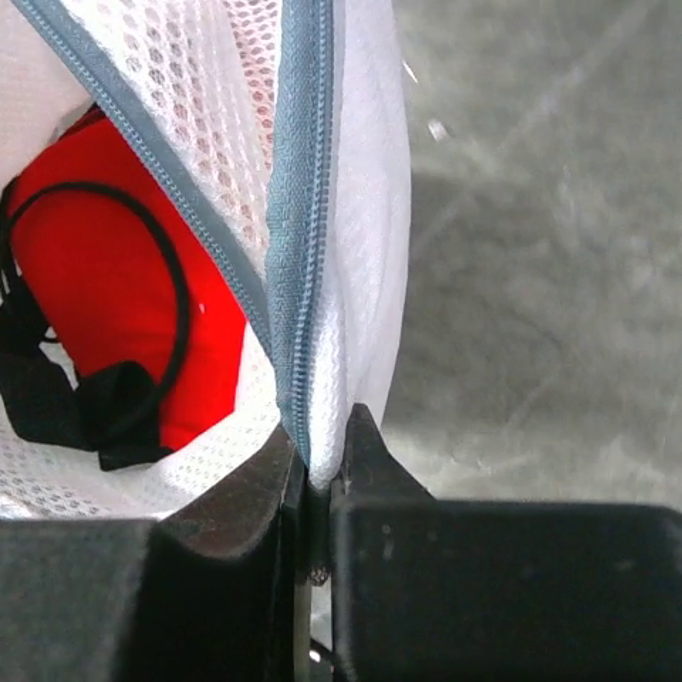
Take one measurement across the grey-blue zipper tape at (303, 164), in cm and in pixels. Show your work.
Real span ≈ 1.0 cm
Edges: (269, 228), (326, 232)
Span in the image = sqrt((326 - 269)^2 + (232 - 228)^2) = 57 px
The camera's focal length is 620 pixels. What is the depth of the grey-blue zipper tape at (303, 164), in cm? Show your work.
Depth = focal length * real span / span in the image = 620 * 1.0 / 57 = 10.9 cm
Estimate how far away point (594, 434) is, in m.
0.229
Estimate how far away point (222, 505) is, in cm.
8.4
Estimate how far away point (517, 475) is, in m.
0.239
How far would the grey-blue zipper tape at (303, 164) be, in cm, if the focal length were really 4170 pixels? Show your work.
Depth = focal length * real span / span in the image = 4170 * 1.0 / 57 = 73.2 cm
